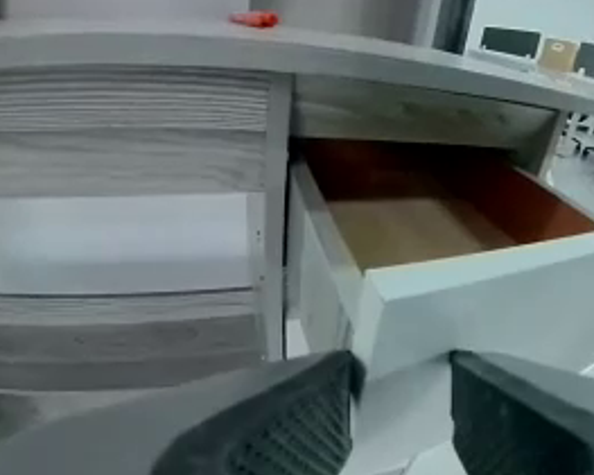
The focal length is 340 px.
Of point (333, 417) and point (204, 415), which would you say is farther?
point (333, 417)

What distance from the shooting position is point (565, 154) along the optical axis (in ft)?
8.172

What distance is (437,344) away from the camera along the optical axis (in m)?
0.106

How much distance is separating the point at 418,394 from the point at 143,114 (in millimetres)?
169

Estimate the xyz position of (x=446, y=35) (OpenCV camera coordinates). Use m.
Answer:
(1.416, -2.068, 2.841)

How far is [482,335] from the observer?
108 millimetres

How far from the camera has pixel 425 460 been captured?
1.910 ft

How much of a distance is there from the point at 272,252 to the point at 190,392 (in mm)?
133

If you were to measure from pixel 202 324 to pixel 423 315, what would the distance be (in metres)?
0.470

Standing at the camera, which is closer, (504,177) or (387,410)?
(387,410)

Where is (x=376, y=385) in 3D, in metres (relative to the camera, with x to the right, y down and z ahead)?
(0.025, 0.052, 0.113)

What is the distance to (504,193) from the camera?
0.746ft

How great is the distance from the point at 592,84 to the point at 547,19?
194.4cm

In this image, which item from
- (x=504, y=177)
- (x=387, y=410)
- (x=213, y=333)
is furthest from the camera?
(x=213, y=333)

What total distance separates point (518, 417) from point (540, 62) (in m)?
2.922

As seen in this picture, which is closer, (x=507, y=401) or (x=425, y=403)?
(x=507, y=401)

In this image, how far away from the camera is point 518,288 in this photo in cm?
10.0

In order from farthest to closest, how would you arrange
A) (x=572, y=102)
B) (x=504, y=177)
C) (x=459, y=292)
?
(x=504, y=177)
(x=572, y=102)
(x=459, y=292)

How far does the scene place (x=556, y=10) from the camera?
252.2cm

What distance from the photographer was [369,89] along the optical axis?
175 millimetres

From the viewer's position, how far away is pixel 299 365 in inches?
4.24

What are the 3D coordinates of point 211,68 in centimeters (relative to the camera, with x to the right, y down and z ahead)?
(-4.3, -7.5, 15.1)

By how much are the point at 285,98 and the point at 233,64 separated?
0.171 ft
